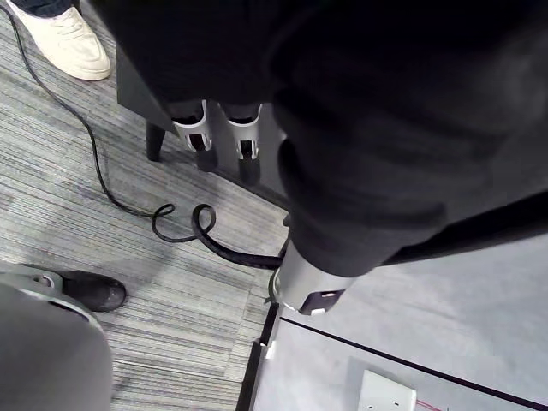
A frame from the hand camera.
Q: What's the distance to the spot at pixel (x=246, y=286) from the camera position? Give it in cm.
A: It's 68.2 centimeters away.
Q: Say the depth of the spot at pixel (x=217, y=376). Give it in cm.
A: I'd estimate 63.1 centimeters.
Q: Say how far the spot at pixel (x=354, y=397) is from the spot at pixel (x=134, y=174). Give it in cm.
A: Close to 59.7 centimeters.
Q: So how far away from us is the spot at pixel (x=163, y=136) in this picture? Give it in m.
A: Depth: 0.544 meters.
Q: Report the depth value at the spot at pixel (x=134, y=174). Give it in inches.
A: It's about 22.0 inches away.
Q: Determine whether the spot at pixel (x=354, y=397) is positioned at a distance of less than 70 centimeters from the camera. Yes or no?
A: yes
